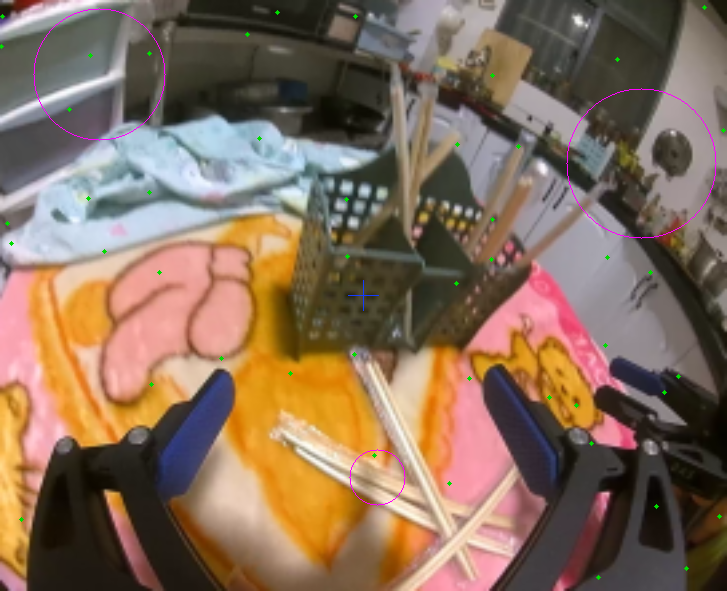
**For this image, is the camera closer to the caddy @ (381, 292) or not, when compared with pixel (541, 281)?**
Yes

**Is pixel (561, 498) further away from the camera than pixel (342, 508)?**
No

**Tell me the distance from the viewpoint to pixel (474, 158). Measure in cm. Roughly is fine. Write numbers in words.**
One hundred twenty-four centimetres

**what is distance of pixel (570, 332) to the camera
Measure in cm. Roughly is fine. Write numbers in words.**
Forty centimetres

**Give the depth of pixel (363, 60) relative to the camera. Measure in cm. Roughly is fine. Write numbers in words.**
Eighty centimetres

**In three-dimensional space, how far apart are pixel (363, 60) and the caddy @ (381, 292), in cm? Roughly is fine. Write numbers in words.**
Ninety-nine centimetres

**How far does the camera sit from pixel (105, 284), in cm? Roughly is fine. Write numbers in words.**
Twenty centimetres

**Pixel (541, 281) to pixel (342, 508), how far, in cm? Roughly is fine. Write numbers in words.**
Forty-eight centimetres

